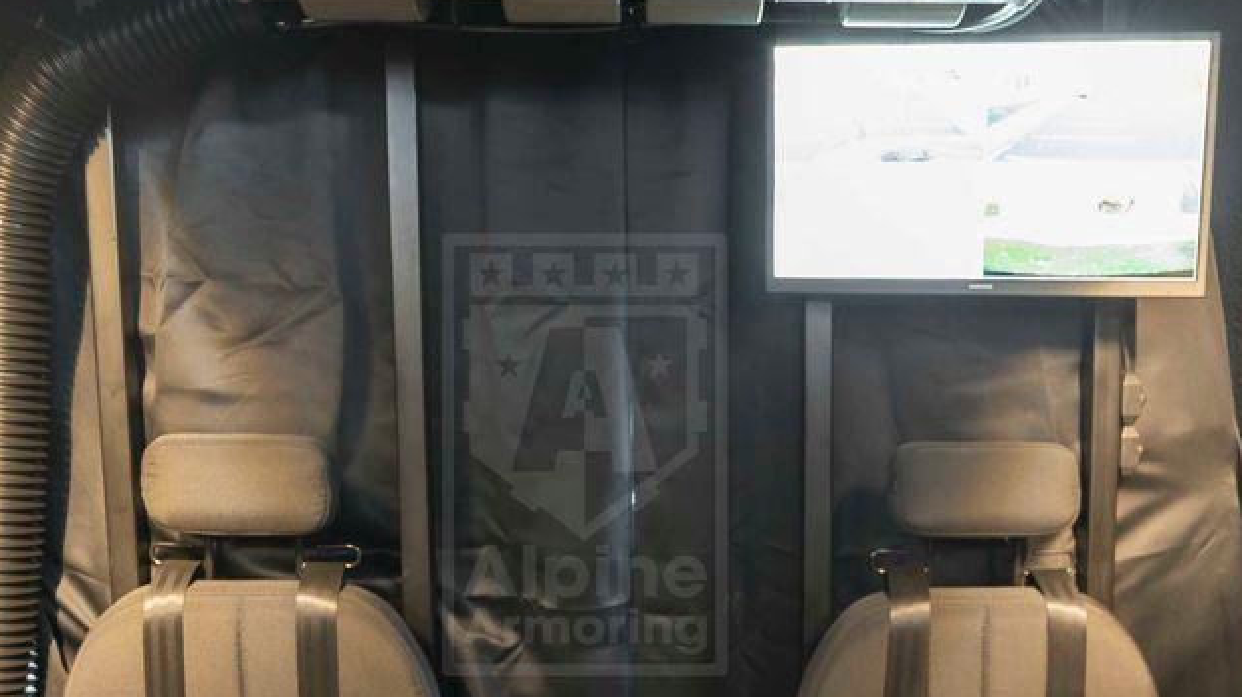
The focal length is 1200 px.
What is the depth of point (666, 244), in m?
1.460
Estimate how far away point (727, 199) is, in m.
1.458
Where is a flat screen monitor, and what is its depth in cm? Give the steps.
Position in the image: (995, 167)
Edge pixels: (773, 171), (1205, 161)
Size in pixels = sqrt((1205 - 773)**2 + (171 - 161)**2) = 432 px
Real size ~ 49.7 cm
Depth = focal length * real size / size in pixels = 1200 * 49.7 / 432 = 138.1 cm
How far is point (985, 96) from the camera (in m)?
1.371
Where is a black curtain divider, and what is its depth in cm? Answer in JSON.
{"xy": [569, 680], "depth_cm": 148.7}
